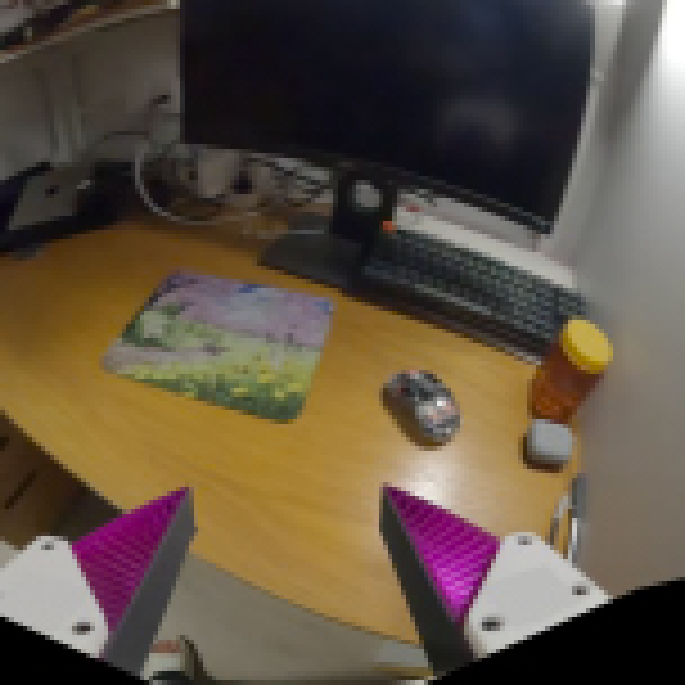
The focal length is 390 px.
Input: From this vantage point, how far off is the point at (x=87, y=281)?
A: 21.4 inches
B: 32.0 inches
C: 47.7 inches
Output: A
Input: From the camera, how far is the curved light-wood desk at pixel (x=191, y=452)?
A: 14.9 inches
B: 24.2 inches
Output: A
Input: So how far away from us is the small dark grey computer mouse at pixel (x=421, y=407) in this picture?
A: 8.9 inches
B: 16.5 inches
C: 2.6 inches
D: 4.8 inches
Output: B
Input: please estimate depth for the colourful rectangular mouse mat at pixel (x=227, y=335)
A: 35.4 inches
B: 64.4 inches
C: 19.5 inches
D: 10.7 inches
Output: C
